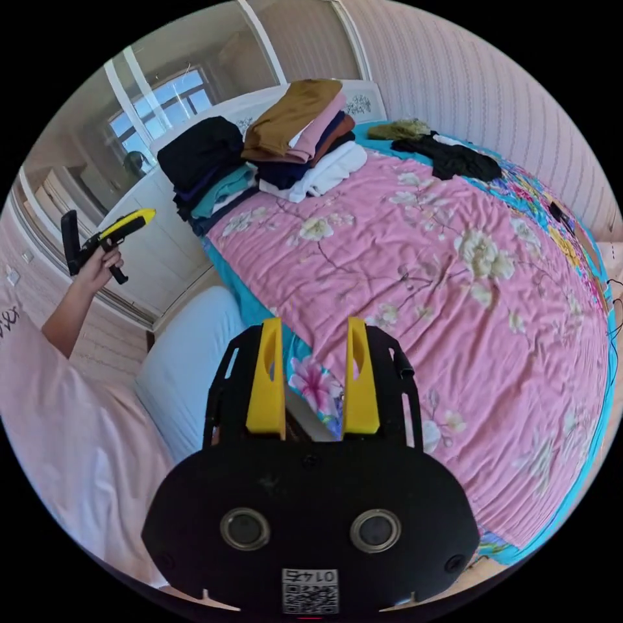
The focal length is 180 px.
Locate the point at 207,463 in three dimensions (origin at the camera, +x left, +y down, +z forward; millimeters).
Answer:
(31, 45, 41)

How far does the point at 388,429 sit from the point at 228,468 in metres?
0.055

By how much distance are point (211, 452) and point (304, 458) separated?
30 mm

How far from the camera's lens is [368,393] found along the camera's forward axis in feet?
0.227

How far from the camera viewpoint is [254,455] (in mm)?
45

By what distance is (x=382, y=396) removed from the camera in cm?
6.8

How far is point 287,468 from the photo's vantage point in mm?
42

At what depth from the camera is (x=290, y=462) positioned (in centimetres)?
4.4

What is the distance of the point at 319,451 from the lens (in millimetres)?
47

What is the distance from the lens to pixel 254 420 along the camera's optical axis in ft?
0.199

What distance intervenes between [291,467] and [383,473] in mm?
27

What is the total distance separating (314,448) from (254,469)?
1.9 centimetres

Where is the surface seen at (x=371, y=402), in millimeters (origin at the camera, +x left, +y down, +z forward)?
(-25, 33, 66)

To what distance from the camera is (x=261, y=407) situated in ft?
0.215

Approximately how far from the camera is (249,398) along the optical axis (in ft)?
0.225

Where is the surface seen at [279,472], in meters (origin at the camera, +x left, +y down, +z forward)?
(0.008, 0.044, 0.041)

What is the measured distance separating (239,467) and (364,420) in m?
0.045
